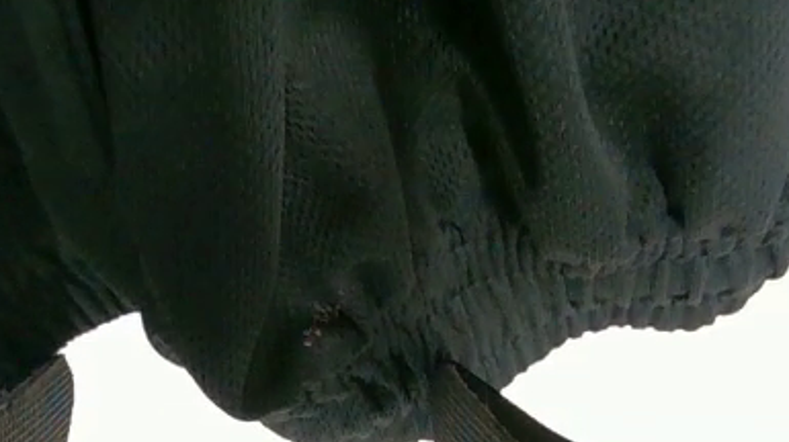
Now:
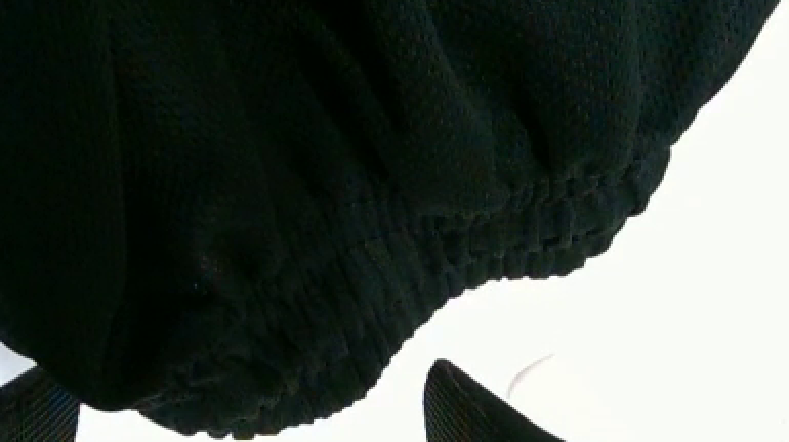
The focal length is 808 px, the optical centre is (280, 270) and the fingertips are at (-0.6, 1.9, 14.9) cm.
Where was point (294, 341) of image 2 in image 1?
[411, 365]
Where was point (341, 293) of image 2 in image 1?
[460, 325]
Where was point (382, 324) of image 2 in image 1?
[496, 356]
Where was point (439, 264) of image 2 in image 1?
[561, 307]
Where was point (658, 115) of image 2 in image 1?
out of view
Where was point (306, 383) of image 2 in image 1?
[417, 406]
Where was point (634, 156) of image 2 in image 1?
[775, 222]
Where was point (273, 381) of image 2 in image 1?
[388, 402]
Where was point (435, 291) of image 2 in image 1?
[554, 331]
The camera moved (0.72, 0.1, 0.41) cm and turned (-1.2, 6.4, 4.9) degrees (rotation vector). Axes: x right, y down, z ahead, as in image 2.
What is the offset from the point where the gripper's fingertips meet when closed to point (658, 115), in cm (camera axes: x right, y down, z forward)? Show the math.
Match in image 1: out of view, so can't triangulate
Depth by eye ≈ 12.9 cm
Right of the camera = (x − centre x) × depth / focal length = (658 − 280) × 12.9 / 808 = 6.0 cm
Down from the camera = (y − centre y) × depth / focal length = (115 − 270) × 12.9 / 808 = -2.5 cm
From the fingertips = (right, down, depth) − fingertips = (6.0, -2.5, 12.9) − (-0.6, 1.9, 14.9) = (6.6, -4.4, -2.0) cm
Is that point where the fingertips would close? no
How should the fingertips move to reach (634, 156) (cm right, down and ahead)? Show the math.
Match in image 1: (775, 222)
Lens distortion: too large to triangulate
Depth by eye ≈ 13.1 cm
Right of the camera = (x − centre x) × depth / focal length = (634 − 280) × 13.1 / 808 = 5.7 cm
Down from the camera = (y − centre y) × depth / focal length = (156 − 270) × 13.1 / 808 = -1.8 cm
From the fingertips = (right, down, depth) − fingertips = (5.7, -1.8, 13.1) − (-0.6, 1.9, 14.9) = (6.3, -3.7, -1.8) cm
Is that point where the fingertips would close? no
